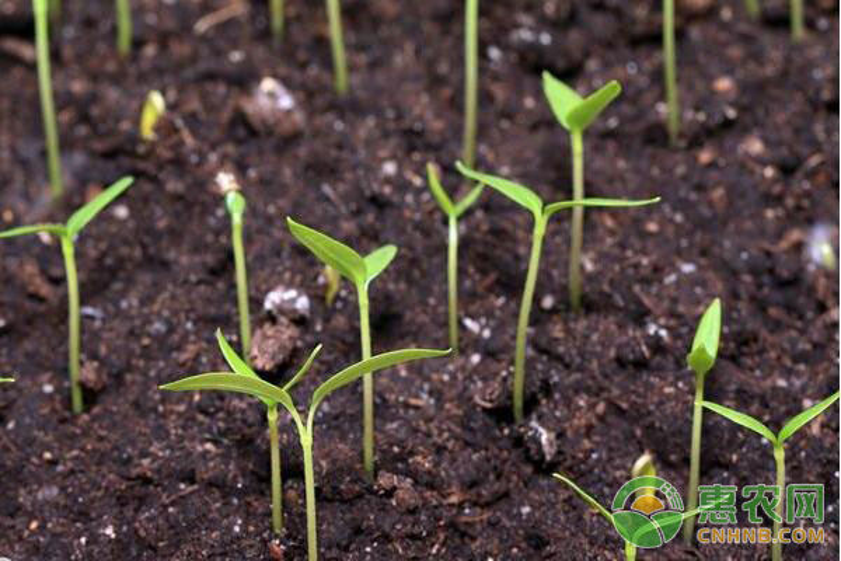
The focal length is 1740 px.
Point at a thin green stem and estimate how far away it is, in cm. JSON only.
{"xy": [524, 316], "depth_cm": 41.3}
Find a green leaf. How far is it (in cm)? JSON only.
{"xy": [596, 204], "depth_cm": 38.1}
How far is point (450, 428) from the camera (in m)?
0.42
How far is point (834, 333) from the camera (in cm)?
45.3
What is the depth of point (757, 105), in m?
0.51
